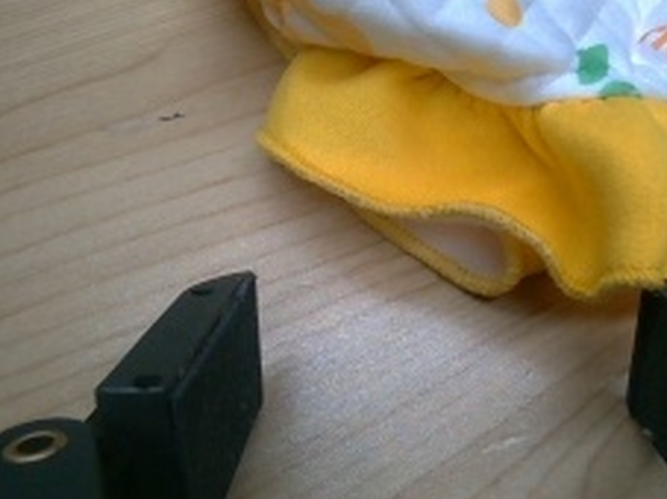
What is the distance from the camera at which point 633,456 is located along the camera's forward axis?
0.318 feet

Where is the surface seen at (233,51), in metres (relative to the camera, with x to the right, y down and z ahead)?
(-0.023, -0.046, 0.154)

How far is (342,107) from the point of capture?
0.115 meters

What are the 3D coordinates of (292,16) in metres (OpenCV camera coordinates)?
(-0.007, -0.043, 0.120)

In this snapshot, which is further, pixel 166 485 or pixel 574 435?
pixel 574 435

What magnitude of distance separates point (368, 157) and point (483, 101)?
2.3 cm

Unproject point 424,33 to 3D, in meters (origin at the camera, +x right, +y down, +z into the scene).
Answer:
(0.015, -0.035, 0.106)

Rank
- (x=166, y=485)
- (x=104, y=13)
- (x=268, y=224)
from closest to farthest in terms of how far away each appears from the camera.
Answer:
(x=166, y=485)
(x=268, y=224)
(x=104, y=13)

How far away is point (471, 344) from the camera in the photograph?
0.109 metres

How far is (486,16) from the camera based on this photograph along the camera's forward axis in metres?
0.105

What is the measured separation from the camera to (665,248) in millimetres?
97

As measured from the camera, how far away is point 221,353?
78 millimetres

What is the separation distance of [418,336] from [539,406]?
0.024m

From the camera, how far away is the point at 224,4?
0.535 feet

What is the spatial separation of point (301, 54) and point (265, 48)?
0.032 metres

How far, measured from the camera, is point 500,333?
0.110 meters

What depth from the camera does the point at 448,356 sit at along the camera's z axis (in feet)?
0.355

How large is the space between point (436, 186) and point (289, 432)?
0.048 m

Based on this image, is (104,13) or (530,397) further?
(104,13)

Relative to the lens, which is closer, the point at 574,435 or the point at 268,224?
the point at 574,435

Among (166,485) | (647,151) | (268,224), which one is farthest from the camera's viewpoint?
(268,224)

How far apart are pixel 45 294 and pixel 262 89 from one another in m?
0.063
